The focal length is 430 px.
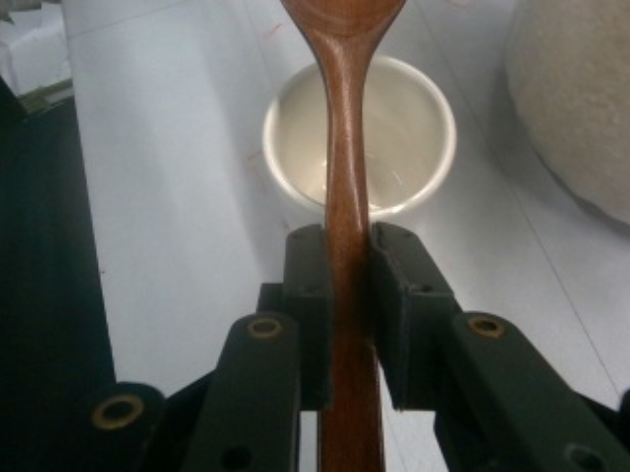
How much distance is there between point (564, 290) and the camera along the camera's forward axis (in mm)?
188

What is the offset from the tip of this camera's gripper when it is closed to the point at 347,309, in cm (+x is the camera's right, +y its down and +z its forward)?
(-0.1, 0.9, -2.2)

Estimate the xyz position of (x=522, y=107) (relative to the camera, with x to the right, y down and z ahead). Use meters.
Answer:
(0.091, -0.057, 0.188)

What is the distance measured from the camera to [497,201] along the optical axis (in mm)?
202

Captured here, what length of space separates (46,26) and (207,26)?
0.766 metres

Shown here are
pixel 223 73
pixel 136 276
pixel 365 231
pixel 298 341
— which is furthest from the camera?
pixel 223 73

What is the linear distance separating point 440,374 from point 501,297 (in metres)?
0.129

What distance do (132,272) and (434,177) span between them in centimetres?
14.6

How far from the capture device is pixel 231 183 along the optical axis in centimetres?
21.4

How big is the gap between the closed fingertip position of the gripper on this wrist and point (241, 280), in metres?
0.096

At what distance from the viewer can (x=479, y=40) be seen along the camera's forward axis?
9.16 inches

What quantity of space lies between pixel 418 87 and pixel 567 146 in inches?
2.67

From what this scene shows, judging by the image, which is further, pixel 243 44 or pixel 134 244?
pixel 243 44

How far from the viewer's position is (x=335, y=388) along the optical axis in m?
0.086

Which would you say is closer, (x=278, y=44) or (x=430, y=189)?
(x=430, y=189)

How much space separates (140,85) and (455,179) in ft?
0.575

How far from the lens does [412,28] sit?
0.237 m

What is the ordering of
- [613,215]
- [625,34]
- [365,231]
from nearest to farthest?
[365,231] → [625,34] → [613,215]

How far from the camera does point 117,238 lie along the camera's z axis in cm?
20.8

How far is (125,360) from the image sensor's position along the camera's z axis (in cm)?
19.0

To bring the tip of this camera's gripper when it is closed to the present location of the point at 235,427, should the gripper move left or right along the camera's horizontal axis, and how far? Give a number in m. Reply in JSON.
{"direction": "left", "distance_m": 0.017}

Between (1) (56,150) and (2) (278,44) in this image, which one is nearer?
(2) (278,44)

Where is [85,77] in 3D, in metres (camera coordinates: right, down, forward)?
(-0.128, -0.089, 0.237)

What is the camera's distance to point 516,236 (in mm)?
196

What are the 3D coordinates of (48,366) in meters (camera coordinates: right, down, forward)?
(-0.163, 0.080, 0.259)

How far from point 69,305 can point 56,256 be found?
0.037 metres

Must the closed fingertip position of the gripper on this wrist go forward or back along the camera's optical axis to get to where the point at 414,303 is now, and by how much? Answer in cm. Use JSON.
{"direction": "back", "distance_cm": 4.0}
